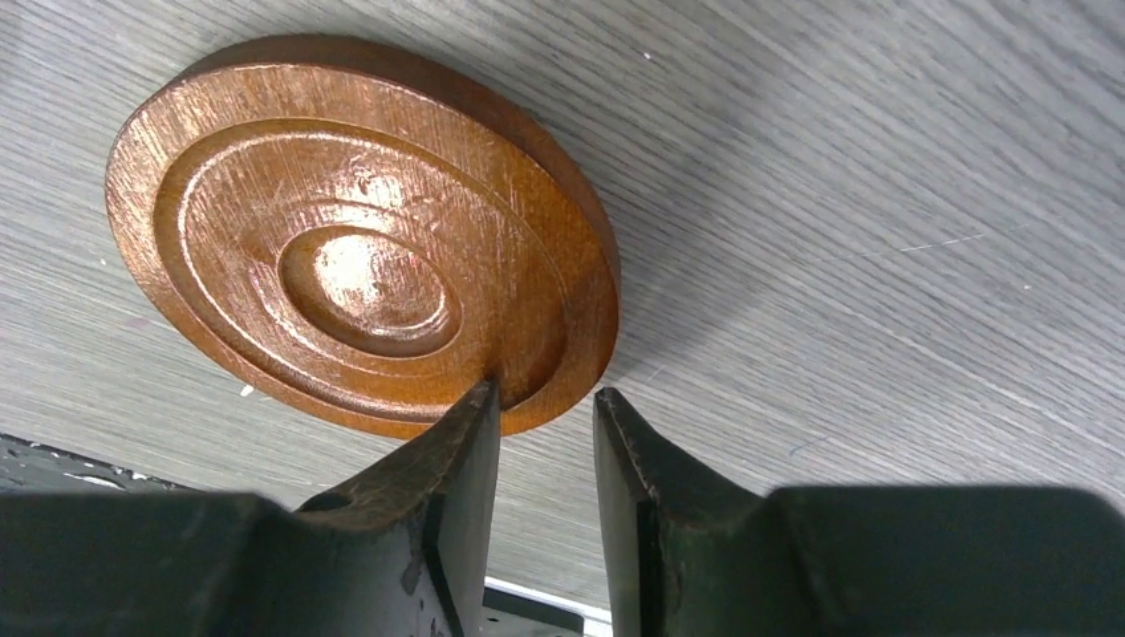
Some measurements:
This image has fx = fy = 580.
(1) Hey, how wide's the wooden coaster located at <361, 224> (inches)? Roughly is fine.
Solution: Around 4 inches.
